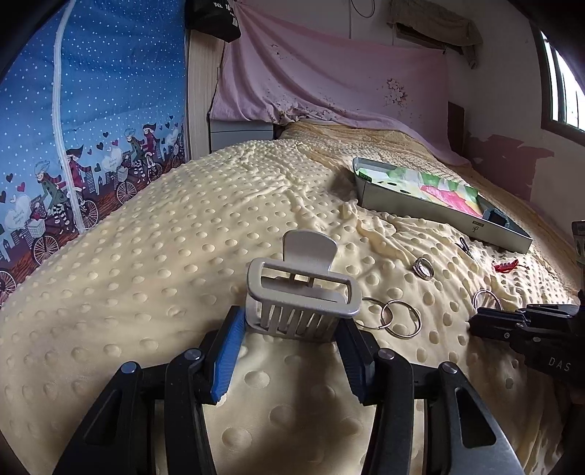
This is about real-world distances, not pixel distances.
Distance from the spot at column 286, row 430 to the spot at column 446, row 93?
212.6 centimeters.
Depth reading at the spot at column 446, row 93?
110.7 centimeters.
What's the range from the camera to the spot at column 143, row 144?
65.5 centimeters.
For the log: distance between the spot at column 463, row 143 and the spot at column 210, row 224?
205.0 centimeters.
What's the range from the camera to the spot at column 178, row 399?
5.1 centimeters.
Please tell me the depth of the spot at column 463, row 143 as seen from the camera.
126.5 centimeters.
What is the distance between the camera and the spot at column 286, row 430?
7.3 centimeters.
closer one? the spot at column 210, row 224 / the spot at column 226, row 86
The spot at column 210, row 224.
